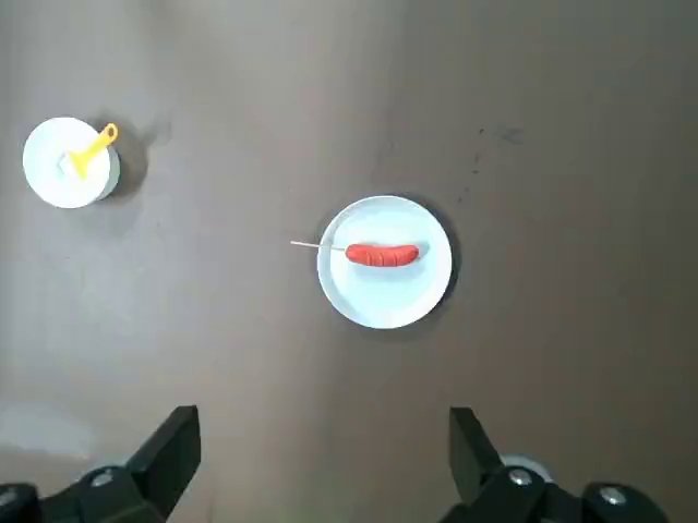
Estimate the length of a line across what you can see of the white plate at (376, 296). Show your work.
Real size ≈ 18.4 cm
Edge pixels: (384, 196), (384, 328)
Size in pixels = 328 − 196 = 132 px
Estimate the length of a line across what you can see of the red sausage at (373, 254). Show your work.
Real size ≈ 9.6 cm
Edge pixels: (346, 254), (417, 256)
Size in pixels = √((417 − 346)² + (256 − 254)²) = 71 px
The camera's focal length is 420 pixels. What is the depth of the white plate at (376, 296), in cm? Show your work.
Distance from the camera = focal length × real size ÷ size in pixels = 420 × 18.4 ÷ 132 = 58.5 cm
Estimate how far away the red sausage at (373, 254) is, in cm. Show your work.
Distance from the camera = focal length × real size ÷ size in pixels = 420 × 9.6 ÷ 71 = 56.8 cm
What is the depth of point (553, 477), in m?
0.620
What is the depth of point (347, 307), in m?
0.599
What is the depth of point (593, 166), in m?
0.573
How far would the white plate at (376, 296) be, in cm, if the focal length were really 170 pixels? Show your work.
Distance from the camera = focal length × real size ÷ size in pixels = 170 × 18.4 ÷ 132 = 23.7 cm
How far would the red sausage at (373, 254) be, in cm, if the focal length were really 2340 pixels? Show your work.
Distance from the camera = focal length × real size ÷ size in pixels = 2340 × 9.6 ÷ 71 = 316.4 cm
